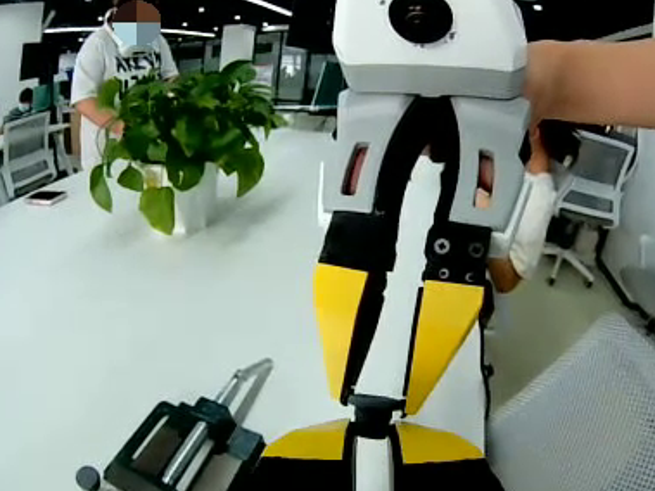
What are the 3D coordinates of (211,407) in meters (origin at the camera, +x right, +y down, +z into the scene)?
(-0.094, 0.125, 0.258)

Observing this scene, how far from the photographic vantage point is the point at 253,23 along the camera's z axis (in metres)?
5.040

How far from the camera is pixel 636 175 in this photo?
81.00 inches

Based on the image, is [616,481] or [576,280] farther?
[576,280]

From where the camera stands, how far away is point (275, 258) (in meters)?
0.580

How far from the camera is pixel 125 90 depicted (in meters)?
0.523

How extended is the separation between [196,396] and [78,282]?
310 mm

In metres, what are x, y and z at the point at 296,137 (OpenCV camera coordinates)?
(-0.145, -0.487, 1.601)

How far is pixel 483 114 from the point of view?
0.139 metres

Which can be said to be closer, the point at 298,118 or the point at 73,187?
the point at 73,187

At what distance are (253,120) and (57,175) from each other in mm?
2946

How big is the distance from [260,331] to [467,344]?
25.3 cm

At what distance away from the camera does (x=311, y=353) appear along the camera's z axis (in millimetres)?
390

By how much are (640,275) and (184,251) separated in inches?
81.14

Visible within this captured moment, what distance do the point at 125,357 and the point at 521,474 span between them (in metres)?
0.410

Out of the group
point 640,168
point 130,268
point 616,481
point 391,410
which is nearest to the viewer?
point 391,410

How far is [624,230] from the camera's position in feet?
7.024

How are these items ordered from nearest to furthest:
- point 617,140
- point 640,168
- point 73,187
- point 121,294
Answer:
point 121,294, point 73,187, point 617,140, point 640,168

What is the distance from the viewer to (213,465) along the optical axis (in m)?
0.226

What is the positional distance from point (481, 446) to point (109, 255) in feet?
1.996

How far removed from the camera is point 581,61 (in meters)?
0.174

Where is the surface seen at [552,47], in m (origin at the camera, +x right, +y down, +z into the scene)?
(0.135, -0.127, 0.172)

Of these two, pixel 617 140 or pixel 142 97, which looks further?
pixel 617 140
